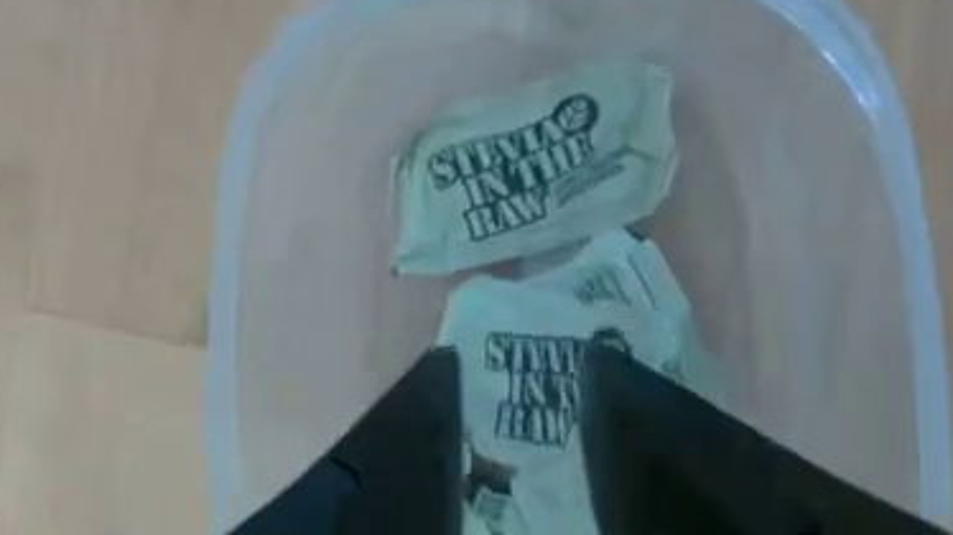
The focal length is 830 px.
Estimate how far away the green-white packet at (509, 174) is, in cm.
14.7
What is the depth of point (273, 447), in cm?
16.6
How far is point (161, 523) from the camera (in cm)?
17.0
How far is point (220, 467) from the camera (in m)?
0.168
